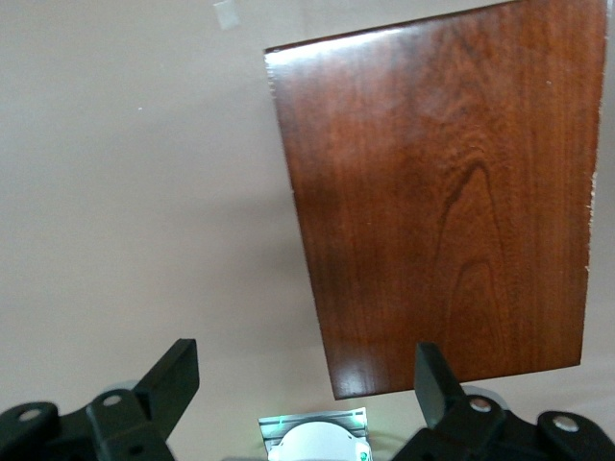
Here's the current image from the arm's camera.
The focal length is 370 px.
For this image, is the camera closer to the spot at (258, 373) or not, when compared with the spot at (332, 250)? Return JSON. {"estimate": false}
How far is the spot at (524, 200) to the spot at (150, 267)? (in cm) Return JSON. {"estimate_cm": 50.2}
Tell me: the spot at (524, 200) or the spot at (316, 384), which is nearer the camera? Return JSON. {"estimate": "spot at (524, 200)"}
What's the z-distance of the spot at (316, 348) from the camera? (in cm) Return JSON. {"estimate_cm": 61.5}
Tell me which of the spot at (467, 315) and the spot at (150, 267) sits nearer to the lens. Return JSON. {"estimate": "spot at (467, 315)"}
